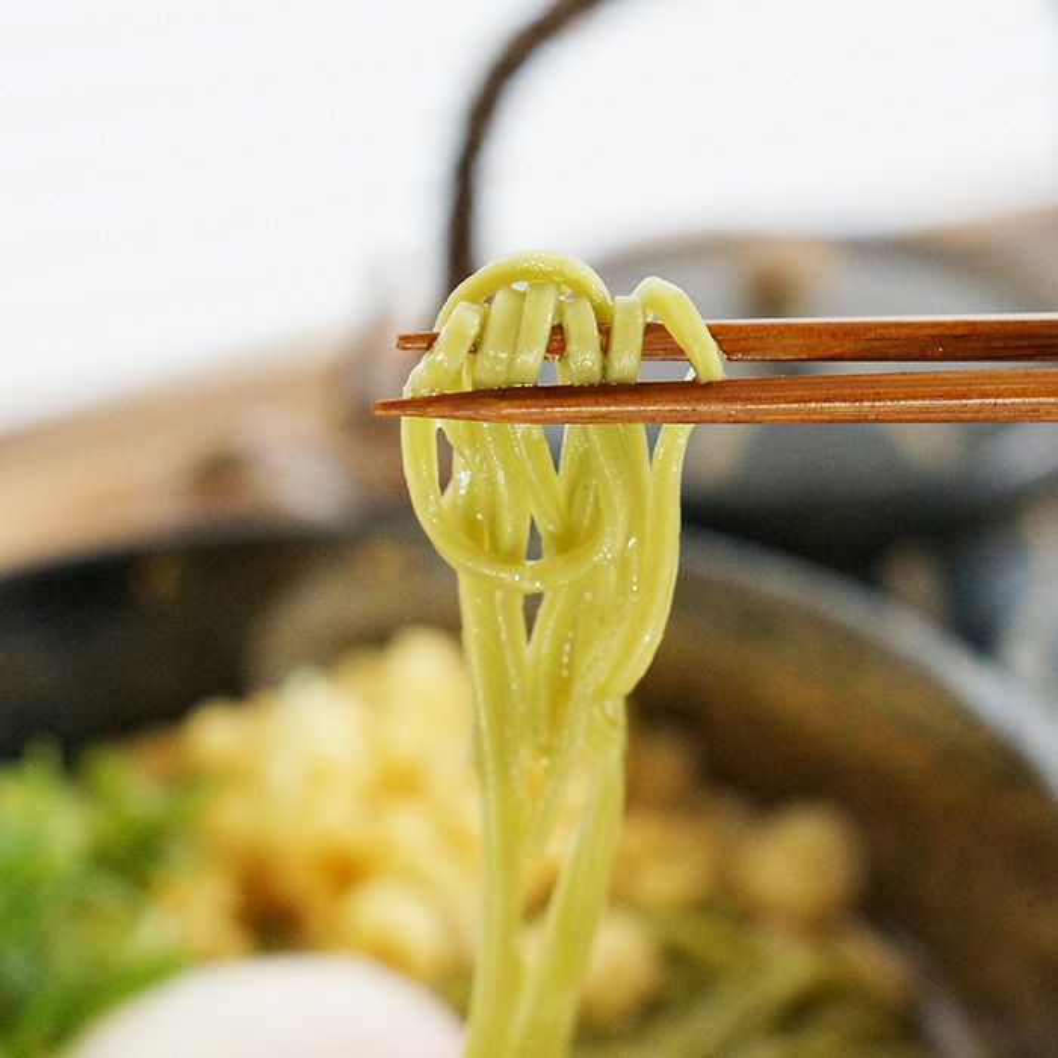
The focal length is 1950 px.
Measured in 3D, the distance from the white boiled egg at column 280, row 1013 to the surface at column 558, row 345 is 126 mm.
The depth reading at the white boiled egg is 275 mm.
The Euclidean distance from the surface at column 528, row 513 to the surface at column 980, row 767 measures 138 mm.
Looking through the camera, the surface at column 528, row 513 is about 200 mm away.
